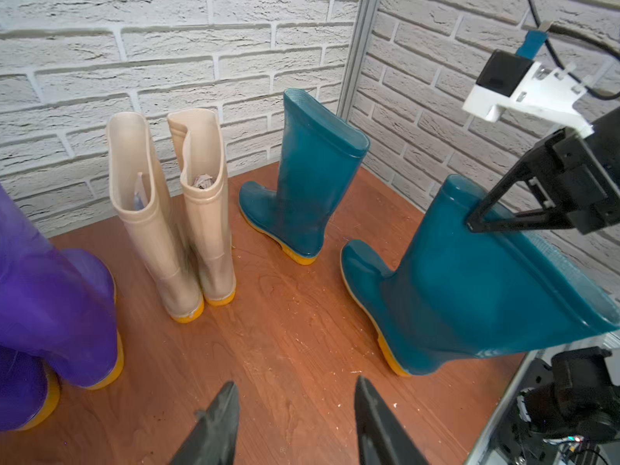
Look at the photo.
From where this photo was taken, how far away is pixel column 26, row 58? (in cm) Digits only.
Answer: 37.6
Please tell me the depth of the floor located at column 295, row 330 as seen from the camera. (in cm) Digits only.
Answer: 45.2
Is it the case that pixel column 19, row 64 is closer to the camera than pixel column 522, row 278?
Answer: nope
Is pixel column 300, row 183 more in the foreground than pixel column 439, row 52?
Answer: yep
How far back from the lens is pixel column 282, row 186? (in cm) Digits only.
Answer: 48.5
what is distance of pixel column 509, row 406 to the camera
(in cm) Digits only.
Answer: 42.7
